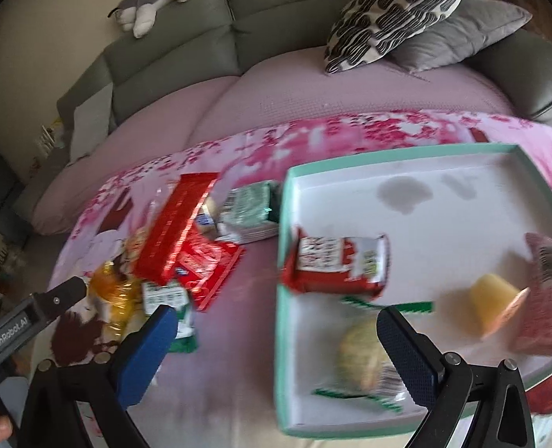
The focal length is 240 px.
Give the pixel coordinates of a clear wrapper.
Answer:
(360, 355)

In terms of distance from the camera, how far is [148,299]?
0.598 feet

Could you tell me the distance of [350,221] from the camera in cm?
20.9

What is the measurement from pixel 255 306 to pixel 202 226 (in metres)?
0.10

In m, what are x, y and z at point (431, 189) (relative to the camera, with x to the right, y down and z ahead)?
(0.152, -0.035, 0.200)

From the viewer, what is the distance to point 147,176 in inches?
15.93

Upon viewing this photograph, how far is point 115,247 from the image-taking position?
301mm

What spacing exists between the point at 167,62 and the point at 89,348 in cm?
108.4

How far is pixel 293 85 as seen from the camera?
429 millimetres

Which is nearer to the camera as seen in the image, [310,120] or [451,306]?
[451,306]

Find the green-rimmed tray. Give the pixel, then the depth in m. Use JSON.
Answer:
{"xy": [284, 313], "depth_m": 0.155}

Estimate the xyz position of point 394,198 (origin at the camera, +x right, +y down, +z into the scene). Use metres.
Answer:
(0.113, -0.026, 0.208)

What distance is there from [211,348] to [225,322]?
0.03 metres

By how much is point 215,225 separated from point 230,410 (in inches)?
6.94

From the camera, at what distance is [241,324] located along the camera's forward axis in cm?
18.7

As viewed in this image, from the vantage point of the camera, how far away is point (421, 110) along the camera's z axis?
28.5 cm

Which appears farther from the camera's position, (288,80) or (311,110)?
(288,80)

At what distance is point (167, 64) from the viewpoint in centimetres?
80.8

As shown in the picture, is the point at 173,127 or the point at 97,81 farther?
the point at 97,81
